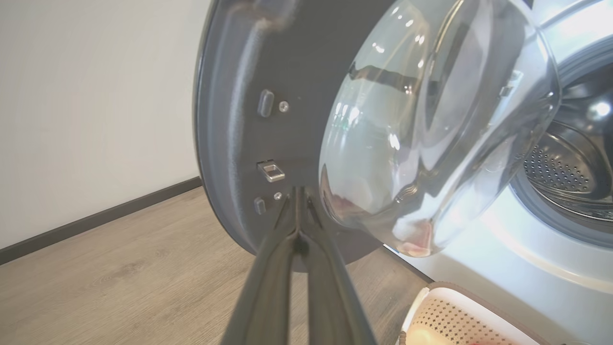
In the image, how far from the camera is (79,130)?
0.705 meters

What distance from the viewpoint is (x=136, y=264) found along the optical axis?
0.633m

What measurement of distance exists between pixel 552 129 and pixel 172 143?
1062 mm

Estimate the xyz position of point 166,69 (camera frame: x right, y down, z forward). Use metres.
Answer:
(-0.458, -0.325, 0.781)

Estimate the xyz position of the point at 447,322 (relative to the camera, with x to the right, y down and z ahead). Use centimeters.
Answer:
(32.2, 35.3, 51.9)

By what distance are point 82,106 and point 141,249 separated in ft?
1.511

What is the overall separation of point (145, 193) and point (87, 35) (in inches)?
21.94

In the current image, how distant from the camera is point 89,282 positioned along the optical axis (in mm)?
582

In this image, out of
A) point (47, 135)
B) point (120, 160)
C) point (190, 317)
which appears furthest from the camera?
point (120, 160)

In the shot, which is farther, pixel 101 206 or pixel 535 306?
pixel 101 206

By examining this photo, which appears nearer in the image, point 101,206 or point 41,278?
point 41,278

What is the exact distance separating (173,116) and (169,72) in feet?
0.509

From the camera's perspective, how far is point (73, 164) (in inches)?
28.84

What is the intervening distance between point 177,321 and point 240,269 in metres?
0.185

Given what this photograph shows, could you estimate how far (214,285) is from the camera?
0.612m

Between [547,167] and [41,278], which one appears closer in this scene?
[547,167]

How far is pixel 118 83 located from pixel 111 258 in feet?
1.715

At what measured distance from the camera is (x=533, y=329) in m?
0.487

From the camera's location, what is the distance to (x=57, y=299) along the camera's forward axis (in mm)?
535

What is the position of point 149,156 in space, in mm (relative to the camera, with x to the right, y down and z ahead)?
(-571, -37, 870)

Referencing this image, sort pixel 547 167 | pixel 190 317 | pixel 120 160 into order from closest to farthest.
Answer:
pixel 547 167
pixel 190 317
pixel 120 160

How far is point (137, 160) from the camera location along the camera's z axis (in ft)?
2.785

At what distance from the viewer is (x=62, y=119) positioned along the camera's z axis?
665mm
